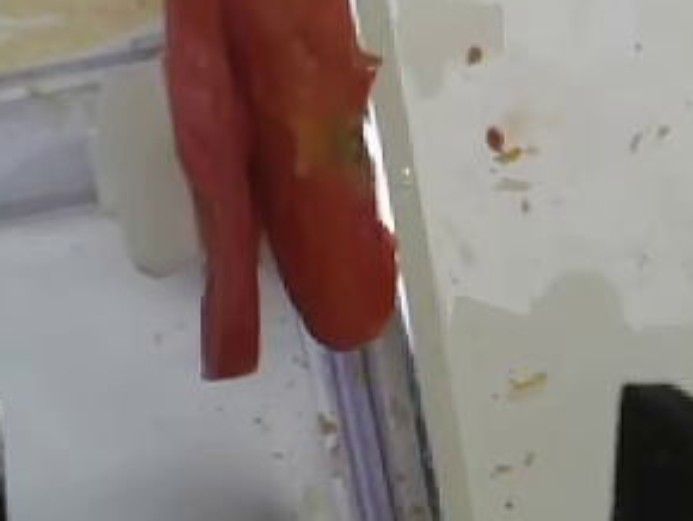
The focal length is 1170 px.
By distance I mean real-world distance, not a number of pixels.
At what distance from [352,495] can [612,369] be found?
0.071 meters

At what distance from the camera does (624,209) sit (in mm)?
271

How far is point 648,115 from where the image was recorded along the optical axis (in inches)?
10.39

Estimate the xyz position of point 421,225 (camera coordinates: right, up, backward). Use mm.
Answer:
(17, 8, -269)

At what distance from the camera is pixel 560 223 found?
0.271 metres

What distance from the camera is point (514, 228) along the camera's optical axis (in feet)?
0.890

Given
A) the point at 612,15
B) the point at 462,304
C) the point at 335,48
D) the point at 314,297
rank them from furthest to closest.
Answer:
the point at 462,304, the point at 612,15, the point at 314,297, the point at 335,48

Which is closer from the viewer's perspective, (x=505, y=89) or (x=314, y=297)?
(x=314, y=297)

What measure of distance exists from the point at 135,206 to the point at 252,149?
28 millimetres

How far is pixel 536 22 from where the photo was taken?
0.256 metres

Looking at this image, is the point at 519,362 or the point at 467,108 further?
the point at 519,362

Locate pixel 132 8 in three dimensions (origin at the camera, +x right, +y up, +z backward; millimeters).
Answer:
(-47, 55, -253)

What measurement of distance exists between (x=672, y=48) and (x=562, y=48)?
0.024 meters

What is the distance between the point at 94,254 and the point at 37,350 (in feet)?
0.092

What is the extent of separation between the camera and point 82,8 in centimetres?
25.3

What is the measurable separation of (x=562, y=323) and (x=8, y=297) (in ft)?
0.428

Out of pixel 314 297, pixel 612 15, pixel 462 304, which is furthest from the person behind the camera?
pixel 462 304

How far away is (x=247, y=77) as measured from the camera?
0.726 ft

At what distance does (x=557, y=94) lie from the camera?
262 millimetres

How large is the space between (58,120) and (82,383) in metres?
0.064

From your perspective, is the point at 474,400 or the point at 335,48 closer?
the point at 335,48

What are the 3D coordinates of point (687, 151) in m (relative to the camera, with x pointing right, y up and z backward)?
(0.077, 0.025, -0.267)

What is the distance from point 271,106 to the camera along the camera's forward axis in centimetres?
21.9
